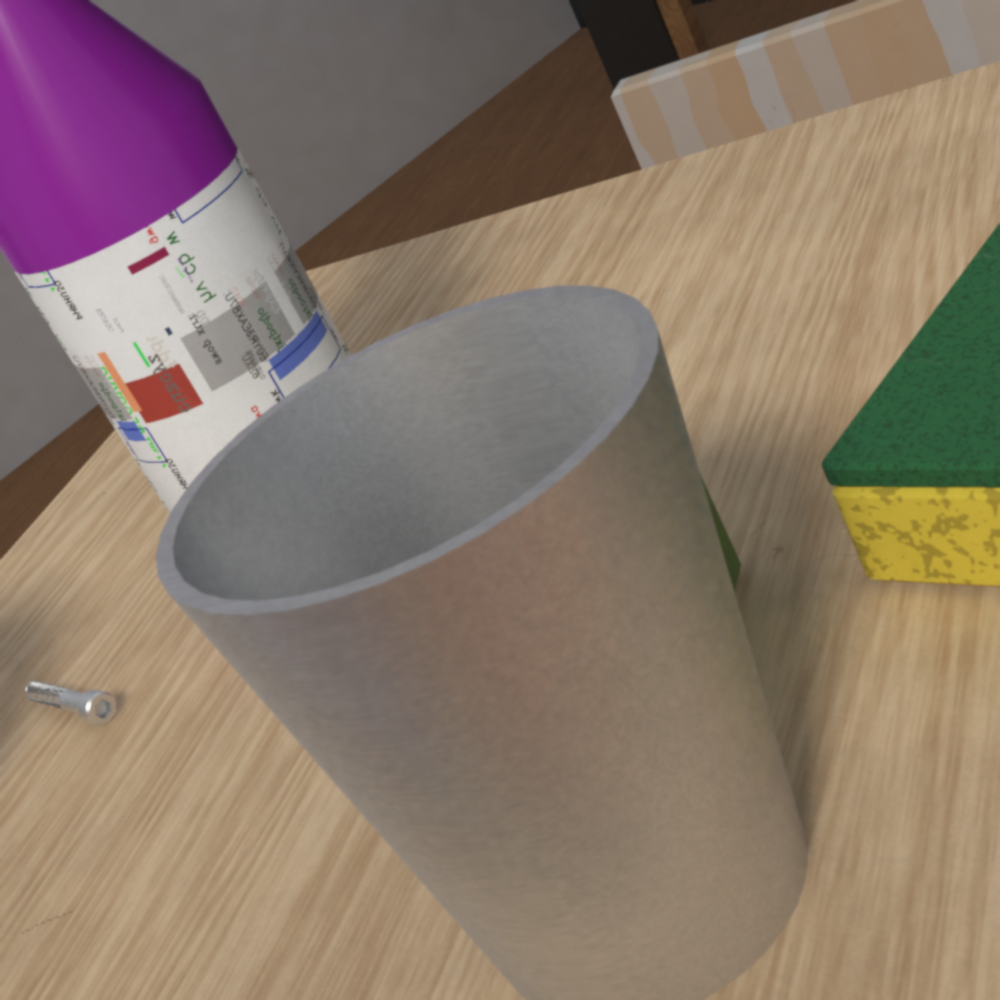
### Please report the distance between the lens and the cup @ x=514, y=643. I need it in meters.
approximately 0.226 m

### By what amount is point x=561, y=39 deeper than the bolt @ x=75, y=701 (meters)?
approximately 3.562 m

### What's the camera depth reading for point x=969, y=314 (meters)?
approximately 0.358 m

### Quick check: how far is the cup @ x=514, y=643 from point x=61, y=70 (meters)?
approximately 0.220 m

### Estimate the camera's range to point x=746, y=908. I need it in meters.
approximately 0.269 m

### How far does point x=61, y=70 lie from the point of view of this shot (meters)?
approximately 0.380 m

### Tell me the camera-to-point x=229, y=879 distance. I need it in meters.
approximately 0.360 m

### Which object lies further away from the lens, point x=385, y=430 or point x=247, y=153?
point x=247, y=153

